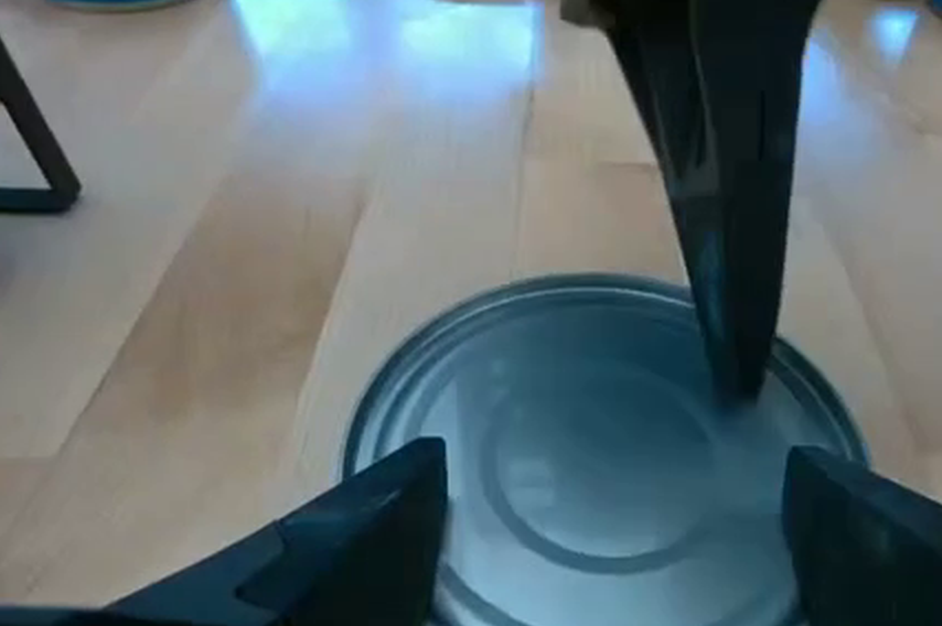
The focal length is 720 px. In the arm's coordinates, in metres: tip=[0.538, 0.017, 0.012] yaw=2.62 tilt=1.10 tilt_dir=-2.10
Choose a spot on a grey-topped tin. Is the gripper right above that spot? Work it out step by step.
Grey-topped tin: pixel (601, 479)
Where the gripper would land: (614, 495)
Offset right in the image ≈ -0.003 m
Offset up in the image ≈ 0.003 m
Image right, in the arm's axes = (cos(yaw), sin(yaw)) = (cos(2.62), sin(2.62)) = (-0.867, 0.498)
Image up, in the arm's axes = (-sin(yaw), cos(yaw)) = (-0.498, -0.867)
Move = offset right · image right + offset up · image up = -0.003 · (-0.867, 0.498) + 0.003 · (-0.498, -0.867) = (0.001, -0.004) m
Target = tip + move = (0.538, 0.017) + (0.001, -0.004) = (0.539, 0.013) m
Length of the move = √(0.001² + (-0.004)²) = 0.004 m
Lined up (within 0.02 m)? 0.004 < 0.02, so yes
